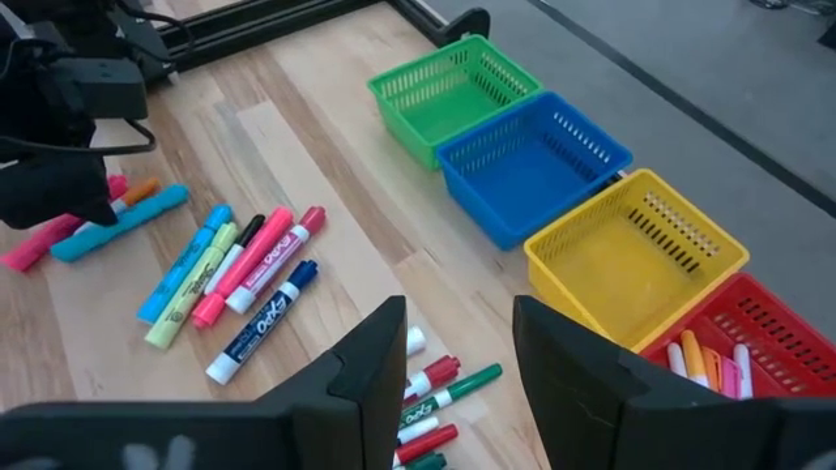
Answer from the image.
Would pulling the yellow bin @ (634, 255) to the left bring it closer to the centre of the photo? yes
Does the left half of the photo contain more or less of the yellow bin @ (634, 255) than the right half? less
